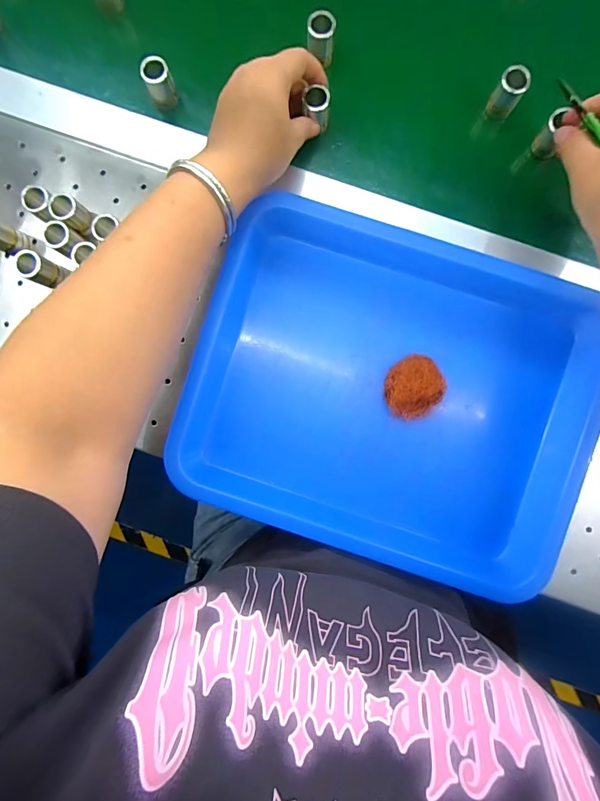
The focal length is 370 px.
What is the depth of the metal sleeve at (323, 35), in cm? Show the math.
Edge pixels: (330, 12), (324, 67)
Actual span ≈ 4.9 cm
Apparent span = sqrt((330 - 324)^2 + (67 - 12)^2) = 55 px
Distance from the camera = focal length * actual span / apparent span = 370 * 4.9 / 55 = 33.0 cm
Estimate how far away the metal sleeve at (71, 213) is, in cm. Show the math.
Edge pixels: (50, 200), (90, 226)
Actual span ≈ 4.2 cm
Apparent span = sqrt((90 - 50)^2 + (226 - 200)^2) = 48 px
Distance from the camera = focal length * actual span / apparent span = 370 * 4.2 / 48 = 32.4 cm
